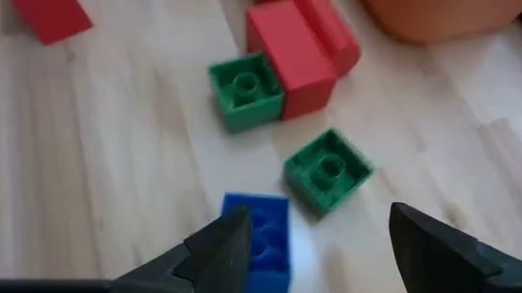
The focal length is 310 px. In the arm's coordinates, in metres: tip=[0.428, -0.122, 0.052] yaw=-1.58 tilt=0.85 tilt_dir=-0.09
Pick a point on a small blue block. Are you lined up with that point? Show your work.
Small blue block: at (262, 248)
Spot straight below the gripper: (302, 249)
Gap right in the picture ~ -0.020 m
Gap up in the picture ~ -0.005 m
Picture right, in the arm's axes = (cos(yaw), sin(yaw)) = (cos(-1.58), sin(-1.58)) = (-0.009, -1.000)
Picture up, in the arm's axes = (-sin(yaw), cos(yaw)) = (1.000, -0.009)
Move = gap right * picture right + gap up * picture up = -0.020 * (-0.009, -1.000) + (-0.005) * (1.000, -0.009) = (-0.005, 0.020) m
Goal = tip + move = (0.428, -0.122) + (-0.005, 0.020) = (0.423, -0.102) m
Distance to move = sqrt((-0.005)**2 + 0.020**2) = 0.021 m
Lined up (within 0.02 m)? 0.021 >= 0.02, so no
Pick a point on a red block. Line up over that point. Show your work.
Red block: at (288, 55)
Spot straight below the gripper: (302, 249)
Gap right in the picture ~ -0.011 m
Gap up in the picture ~ 0.095 m
Picture right, in the arm's axes = (cos(yaw), sin(yaw)) = (cos(-1.58), sin(-1.58)) = (-0.009, -1.000)
Picture up, in the arm's axes = (-sin(yaw), cos(yaw)) = (1.000, -0.009)
Move = gap right * picture right + gap up * picture up = -0.011 * (-0.009, -1.000) + 0.095 * (1.000, -0.009) = (0.095, 0.010) m
Goal = tip + move = (0.428, -0.122) + (0.095, 0.010) = (0.523, -0.112) m
Distance to move = sqrt(0.095**2 + 0.010**2) = 0.096 m
Already lined up (within 0.02 m)? 0.096 >= 0.02, so no
